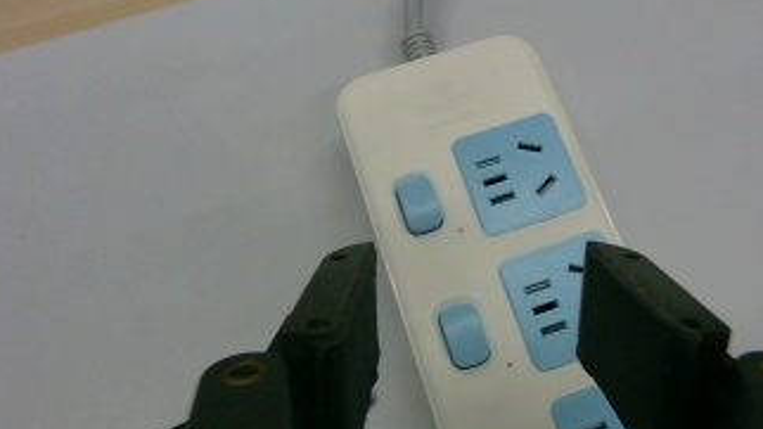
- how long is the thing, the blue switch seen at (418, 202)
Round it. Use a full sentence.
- Lengthwise, the blue switch seen at (418, 202) comes in at around 2 centimetres.
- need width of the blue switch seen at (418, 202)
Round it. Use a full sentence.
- From the image, the width of the blue switch seen at (418, 202) is estimated at 1 centimetre.
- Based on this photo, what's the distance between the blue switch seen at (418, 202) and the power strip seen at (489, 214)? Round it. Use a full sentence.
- The 3D distance between the blue switch seen at (418, 202) and the power strip seen at (489, 214) comes to 2 centimetres.
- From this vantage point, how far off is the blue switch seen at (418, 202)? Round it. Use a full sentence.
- The blue switch seen at (418, 202) sits 16 centimetres from the camera.
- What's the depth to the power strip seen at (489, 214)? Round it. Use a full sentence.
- Measured from the camera, the power strip seen at (489, 214) is 16 centimetres away.
